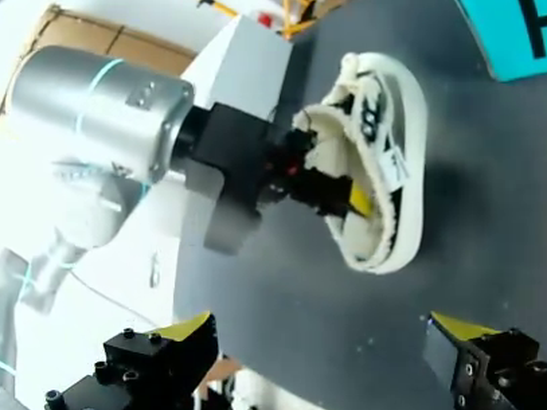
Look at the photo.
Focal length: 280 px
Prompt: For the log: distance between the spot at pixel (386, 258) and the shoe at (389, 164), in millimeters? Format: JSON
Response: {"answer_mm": 84}

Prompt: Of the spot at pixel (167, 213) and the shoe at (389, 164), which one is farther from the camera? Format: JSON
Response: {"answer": "spot at pixel (167, 213)"}

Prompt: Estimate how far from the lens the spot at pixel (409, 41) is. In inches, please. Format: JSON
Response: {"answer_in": 12.2}

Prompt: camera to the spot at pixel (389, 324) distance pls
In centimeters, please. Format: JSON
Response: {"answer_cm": 25.2}

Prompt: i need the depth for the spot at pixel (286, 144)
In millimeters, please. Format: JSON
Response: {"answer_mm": 219}

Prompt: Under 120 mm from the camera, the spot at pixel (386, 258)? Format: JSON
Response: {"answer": false}

